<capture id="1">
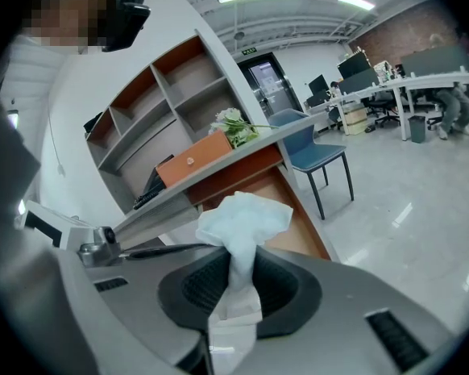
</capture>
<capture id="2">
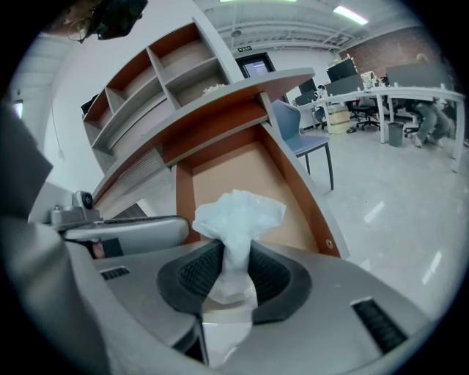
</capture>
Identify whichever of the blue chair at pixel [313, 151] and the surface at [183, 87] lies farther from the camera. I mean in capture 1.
blue chair at pixel [313, 151]
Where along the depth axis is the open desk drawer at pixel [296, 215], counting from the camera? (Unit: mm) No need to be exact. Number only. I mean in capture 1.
223
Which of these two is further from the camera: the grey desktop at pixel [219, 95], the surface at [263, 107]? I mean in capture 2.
surface at [263, 107]
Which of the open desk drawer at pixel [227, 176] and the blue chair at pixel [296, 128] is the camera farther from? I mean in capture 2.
blue chair
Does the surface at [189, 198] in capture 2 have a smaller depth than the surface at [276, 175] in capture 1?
yep
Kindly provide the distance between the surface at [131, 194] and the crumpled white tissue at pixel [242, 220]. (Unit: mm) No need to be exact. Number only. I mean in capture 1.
928
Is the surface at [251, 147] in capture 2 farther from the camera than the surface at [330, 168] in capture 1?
nope
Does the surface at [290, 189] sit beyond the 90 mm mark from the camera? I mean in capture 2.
yep
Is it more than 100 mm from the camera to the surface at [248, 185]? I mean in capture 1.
yep
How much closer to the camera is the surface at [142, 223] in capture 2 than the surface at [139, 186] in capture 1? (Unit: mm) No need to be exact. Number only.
614
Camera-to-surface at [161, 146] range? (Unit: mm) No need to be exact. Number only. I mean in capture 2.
183
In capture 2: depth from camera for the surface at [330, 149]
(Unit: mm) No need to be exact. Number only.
1341
